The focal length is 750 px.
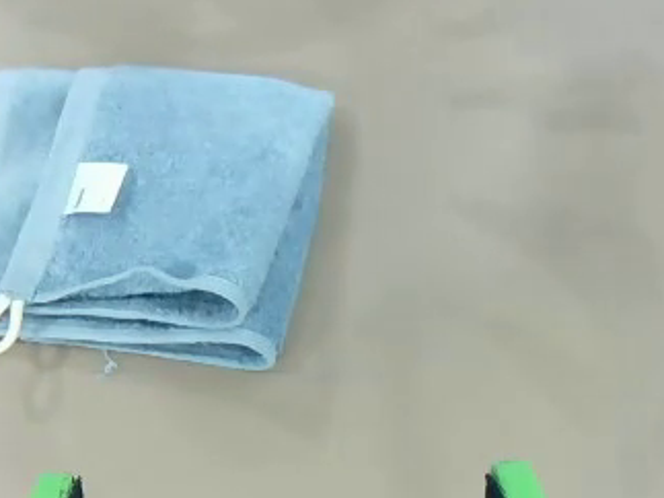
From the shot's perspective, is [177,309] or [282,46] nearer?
[177,309]

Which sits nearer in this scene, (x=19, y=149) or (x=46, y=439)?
(x=46, y=439)

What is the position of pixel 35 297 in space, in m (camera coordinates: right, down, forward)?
(-0.151, 0.024, 0.361)

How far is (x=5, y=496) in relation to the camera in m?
0.318

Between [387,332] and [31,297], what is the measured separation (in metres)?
0.183

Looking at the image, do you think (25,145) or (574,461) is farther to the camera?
(25,145)

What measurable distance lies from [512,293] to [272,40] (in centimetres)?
22.1

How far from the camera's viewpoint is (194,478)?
0.330 meters

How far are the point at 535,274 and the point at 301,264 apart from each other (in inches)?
5.00

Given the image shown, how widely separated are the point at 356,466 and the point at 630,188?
0.236 m

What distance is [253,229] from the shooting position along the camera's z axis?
0.382 meters

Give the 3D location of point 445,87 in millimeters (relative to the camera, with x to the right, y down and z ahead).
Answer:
(71, -101, 455)

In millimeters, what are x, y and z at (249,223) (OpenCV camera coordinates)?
(-42, -13, 384)

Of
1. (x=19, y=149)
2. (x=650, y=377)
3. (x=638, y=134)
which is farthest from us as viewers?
(x=638, y=134)

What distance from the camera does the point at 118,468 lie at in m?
0.330

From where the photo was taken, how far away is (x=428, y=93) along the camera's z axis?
45.2 centimetres

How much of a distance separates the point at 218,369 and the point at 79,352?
7.2 cm

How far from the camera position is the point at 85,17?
1.551 feet

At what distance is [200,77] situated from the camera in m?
0.422

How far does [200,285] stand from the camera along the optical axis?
35.3 cm

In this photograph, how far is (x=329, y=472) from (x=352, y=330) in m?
0.073

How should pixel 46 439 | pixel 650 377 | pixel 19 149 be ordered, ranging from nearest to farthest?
pixel 46 439, pixel 650 377, pixel 19 149

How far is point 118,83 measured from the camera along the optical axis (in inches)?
16.46
